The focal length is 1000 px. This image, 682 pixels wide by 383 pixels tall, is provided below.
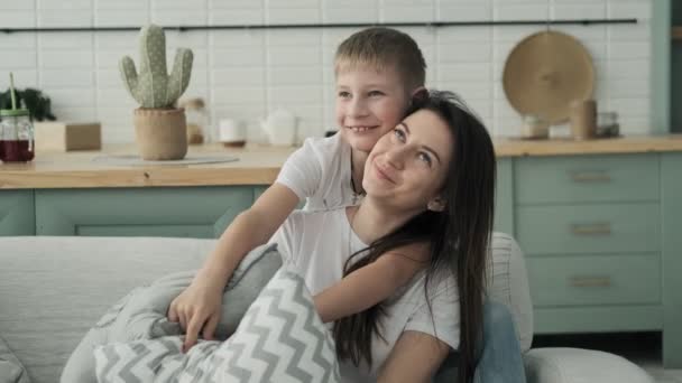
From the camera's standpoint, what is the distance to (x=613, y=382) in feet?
5.27

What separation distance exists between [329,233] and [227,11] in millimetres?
2315

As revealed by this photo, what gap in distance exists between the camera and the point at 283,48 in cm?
413

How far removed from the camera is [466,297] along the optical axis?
1.79 meters

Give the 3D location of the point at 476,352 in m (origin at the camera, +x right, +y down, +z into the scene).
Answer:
(0.24, 0.28, 1.76)

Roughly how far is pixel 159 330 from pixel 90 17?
2.72 meters

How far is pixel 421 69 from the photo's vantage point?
212 centimetres

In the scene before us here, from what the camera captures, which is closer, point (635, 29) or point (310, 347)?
point (310, 347)

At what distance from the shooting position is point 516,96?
4.15 meters

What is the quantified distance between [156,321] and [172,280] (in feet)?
0.49

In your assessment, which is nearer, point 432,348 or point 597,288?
point 432,348

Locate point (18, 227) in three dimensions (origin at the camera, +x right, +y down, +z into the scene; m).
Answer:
(-1.01, 0.11, 3.13)

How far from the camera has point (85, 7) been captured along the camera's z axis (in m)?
4.08

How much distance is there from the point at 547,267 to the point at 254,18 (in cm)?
157

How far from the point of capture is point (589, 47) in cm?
416

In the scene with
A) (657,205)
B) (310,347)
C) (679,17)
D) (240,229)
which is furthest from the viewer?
(679,17)

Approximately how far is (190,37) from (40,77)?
63 cm

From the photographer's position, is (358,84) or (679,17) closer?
(358,84)

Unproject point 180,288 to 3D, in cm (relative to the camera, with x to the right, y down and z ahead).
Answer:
(-28, 17, 176)

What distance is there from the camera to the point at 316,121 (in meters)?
4.14

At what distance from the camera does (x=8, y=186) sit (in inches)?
122

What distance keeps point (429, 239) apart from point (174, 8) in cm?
252

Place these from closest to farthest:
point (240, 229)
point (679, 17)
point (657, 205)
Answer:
1. point (240, 229)
2. point (657, 205)
3. point (679, 17)
